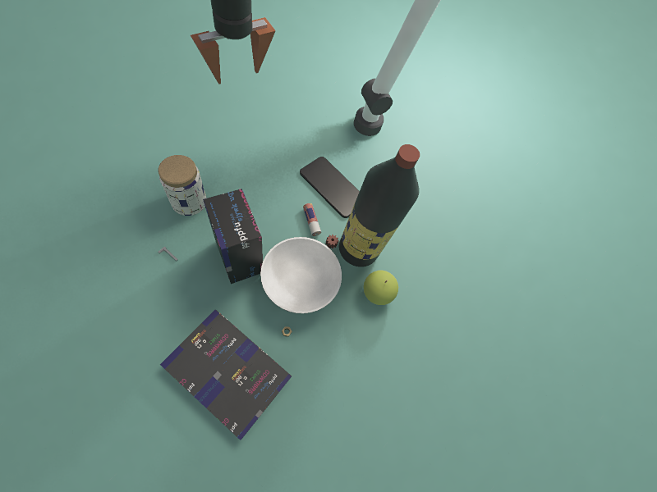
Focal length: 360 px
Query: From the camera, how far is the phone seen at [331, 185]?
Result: 82.2 cm.
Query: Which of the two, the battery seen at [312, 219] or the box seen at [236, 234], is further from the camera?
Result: The battery.
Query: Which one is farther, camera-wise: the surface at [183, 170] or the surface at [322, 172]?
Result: The surface at [322, 172].
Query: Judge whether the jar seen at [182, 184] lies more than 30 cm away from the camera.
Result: Yes.
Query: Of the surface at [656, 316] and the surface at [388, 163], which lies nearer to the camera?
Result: The surface at [388, 163].
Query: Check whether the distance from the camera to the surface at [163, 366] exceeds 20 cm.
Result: Yes.
